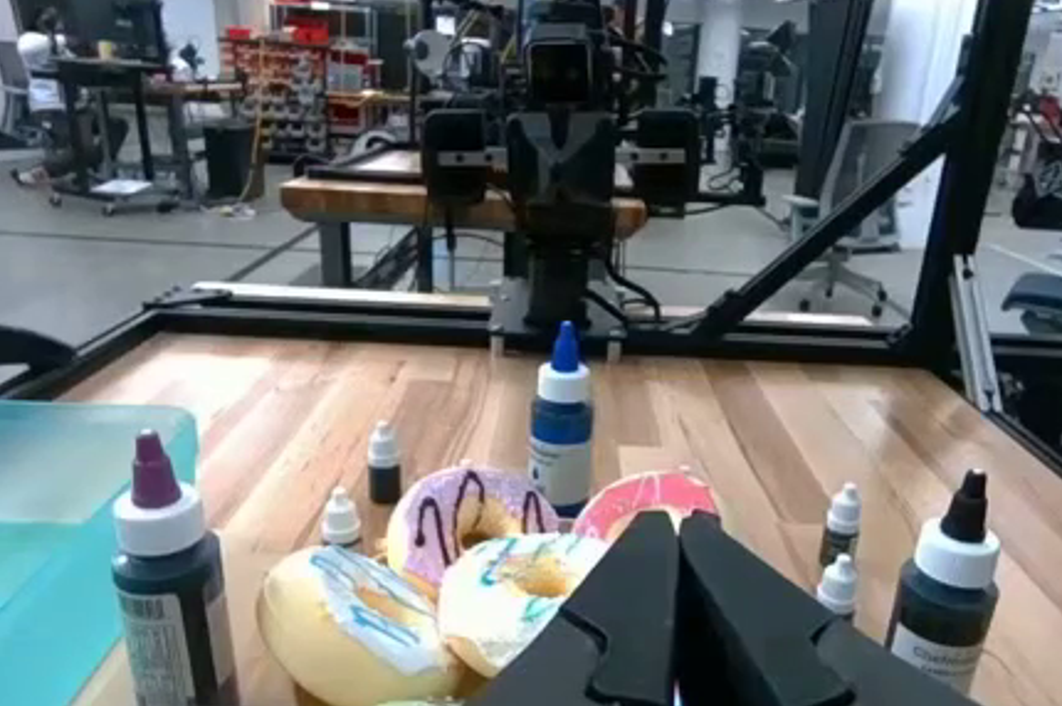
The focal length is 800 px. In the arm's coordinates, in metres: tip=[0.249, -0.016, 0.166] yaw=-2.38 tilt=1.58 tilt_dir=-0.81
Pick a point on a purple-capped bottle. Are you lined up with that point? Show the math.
Purple-capped bottle: pixel (169, 578)
Going straight down, the gripper lands: below the image
Gap right in the image ≈ -0.161 m
Gap up in the image ≈ 0.147 m
Image right, in the arm's axes = (cos(yaw), sin(yaw)) = (cos(-2.38), sin(-2.38)) = (-0.724, -0.690)
Image up, in the arm's axes = (-sin(yaw), cos(yaw)) = (0.690, -0.724)
Move = gap right * image right + gap up * image up = -0.161 * (-0.724, -0.690) + 0.147 * (0.690, -0.724) = (0.218, 0.005) m
Target = tip + move = (0.249, -0.016) + (0.218, 0.005) = (0.467, -0.011) m
Distance to move = sqrt(0.218^2 + 0.005^2) = 0.218 m
Lined up (within 0.02 m)? 0.218 >= 0.02, so no
